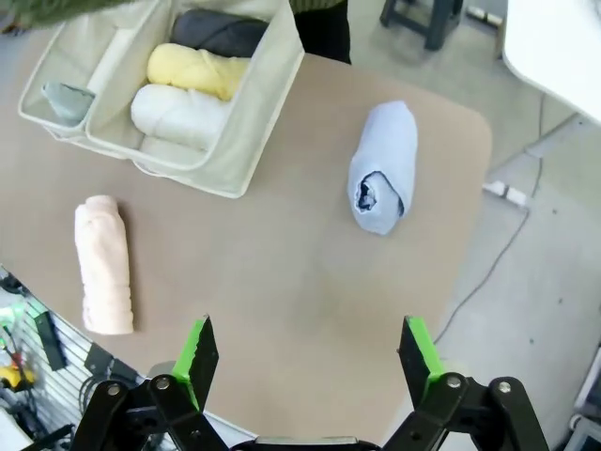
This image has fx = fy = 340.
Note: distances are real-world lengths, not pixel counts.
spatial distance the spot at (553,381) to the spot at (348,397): 145 cm
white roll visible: yes
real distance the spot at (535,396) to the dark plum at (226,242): can't see any dark plum
